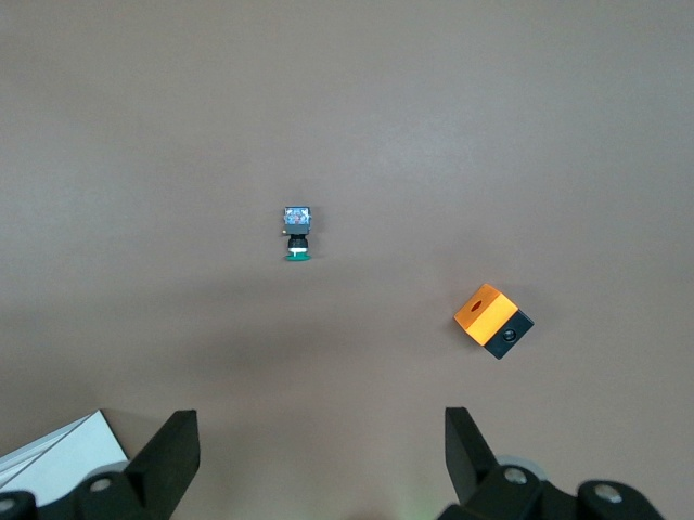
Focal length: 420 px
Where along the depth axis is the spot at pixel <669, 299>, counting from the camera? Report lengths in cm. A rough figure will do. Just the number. 64
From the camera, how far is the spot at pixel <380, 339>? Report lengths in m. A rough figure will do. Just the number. 0.66
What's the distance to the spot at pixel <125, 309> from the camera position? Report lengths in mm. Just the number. 664
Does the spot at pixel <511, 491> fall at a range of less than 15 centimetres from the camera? Yes
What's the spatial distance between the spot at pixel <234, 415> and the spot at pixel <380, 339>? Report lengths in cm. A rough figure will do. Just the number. 27
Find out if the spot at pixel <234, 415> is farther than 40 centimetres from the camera Yes
